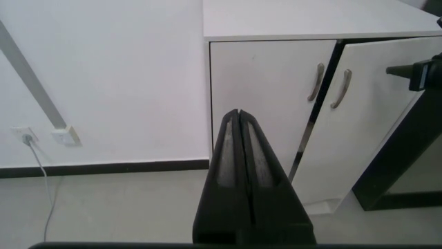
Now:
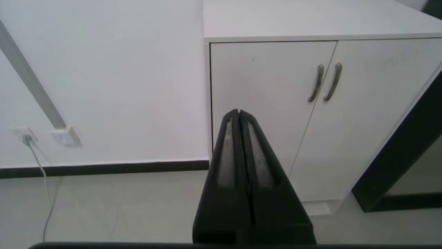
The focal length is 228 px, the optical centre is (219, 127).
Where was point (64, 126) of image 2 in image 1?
[64, 126]
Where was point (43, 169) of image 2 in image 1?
[43, 168]
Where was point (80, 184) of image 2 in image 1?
[80, 183]
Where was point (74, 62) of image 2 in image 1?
[74, 62]
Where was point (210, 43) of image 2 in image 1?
[210, 42]
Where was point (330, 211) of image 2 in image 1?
[330, 211]
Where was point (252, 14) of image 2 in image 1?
[252, 13]
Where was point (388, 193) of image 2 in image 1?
[388, 191]
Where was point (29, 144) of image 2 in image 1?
[29, 144]
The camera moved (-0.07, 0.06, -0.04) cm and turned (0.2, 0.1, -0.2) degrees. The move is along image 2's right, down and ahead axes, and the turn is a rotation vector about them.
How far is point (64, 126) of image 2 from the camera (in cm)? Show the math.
Match in image 1: (64, 126)
Lens distortion: small
With the camera's turn undone = (64, 126) rotated by (-0.2, -0.1, 0.2) degrees = (63, 126)
Parallax in x = 63 - 64 = -1 px, too small to triangulate
Depth ≈ 87.8 cm
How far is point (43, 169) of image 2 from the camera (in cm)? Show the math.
Match in image 1: (43, 168)
Lens distortion: small
With the camera's turn undone = (43, 168) rotated by (-0.2, -0.1, 0.2) degrees = (42, 168)
Parallax in x = 42 - 43 = -1 px, too small to triangulate
Depth ≈ 99.5 cm
